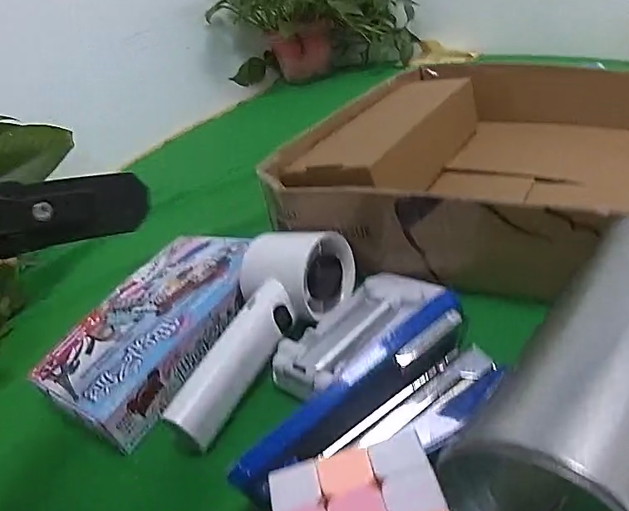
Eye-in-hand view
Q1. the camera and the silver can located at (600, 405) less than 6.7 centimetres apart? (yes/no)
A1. no

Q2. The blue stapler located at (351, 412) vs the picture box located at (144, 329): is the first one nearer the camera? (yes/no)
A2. yes

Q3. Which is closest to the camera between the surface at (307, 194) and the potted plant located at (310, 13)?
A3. surface at (307, 194)

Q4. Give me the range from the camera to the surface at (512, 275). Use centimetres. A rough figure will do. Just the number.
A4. 33

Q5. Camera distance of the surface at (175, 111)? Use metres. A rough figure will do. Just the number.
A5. 1.20

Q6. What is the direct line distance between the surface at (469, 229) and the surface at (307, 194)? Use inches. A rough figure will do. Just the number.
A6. 5

